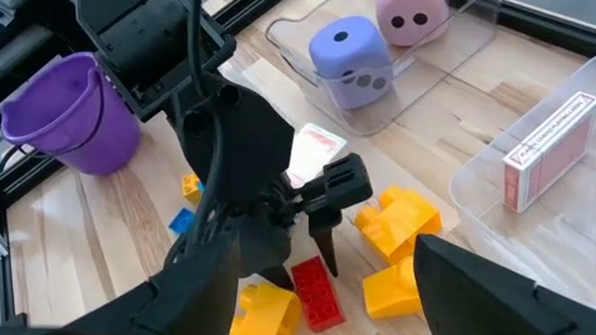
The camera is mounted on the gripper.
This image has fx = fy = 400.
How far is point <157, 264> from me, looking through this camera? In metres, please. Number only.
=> 0.486
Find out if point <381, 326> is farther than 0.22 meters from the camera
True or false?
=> true
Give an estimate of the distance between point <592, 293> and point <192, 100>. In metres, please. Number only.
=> 0.331
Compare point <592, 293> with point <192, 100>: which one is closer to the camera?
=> point <192, 100>
